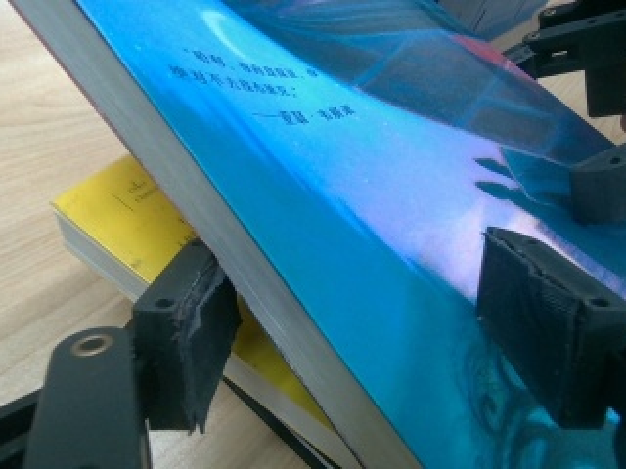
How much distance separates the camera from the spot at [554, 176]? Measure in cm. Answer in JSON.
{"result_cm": 15.8}
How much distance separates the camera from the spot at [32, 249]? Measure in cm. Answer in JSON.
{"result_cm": 17.1}
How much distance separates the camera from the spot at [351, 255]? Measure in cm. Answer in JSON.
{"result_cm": 8.7}
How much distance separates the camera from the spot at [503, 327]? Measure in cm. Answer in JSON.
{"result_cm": 8.5}
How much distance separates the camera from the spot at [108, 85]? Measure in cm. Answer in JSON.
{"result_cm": 8.3}
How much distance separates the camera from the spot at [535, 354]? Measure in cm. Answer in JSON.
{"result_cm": 7.6}
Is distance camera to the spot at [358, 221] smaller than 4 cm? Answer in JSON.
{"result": false}
